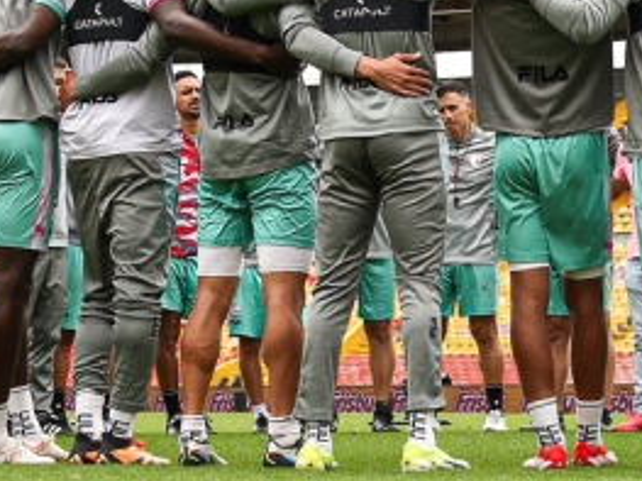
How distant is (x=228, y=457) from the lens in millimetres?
8878

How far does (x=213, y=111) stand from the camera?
7948 millimetres

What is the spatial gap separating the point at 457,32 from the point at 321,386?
3331 cm

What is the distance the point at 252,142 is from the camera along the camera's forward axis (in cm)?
782

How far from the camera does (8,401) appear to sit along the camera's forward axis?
839 cm

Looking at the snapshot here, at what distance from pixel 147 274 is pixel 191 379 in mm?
573

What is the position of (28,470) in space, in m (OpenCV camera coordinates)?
(-1.20, 0.94, 7.33)

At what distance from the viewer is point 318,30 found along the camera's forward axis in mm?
7314

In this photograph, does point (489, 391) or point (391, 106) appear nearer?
point (391, 106)

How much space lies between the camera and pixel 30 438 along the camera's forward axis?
29.5 feet

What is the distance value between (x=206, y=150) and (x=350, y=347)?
2619 centimetres

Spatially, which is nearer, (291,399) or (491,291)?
(291,399)

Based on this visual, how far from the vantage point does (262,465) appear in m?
7.82

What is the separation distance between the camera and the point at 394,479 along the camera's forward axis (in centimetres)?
655

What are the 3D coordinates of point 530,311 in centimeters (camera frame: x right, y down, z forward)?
(94, 32, 771)

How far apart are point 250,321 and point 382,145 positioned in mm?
7214

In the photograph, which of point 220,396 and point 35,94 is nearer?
point 35,94

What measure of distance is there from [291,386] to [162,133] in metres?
1.32

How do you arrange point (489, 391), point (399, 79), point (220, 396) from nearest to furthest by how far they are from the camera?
point (399, 79) < point (489, 391) < point (220, 396)

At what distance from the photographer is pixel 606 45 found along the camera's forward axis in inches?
287

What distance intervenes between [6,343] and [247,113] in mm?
1558

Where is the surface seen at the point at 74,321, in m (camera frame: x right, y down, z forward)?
(-1.86, 0.60, 13.36)

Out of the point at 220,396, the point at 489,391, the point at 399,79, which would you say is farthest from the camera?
the point at 220,396
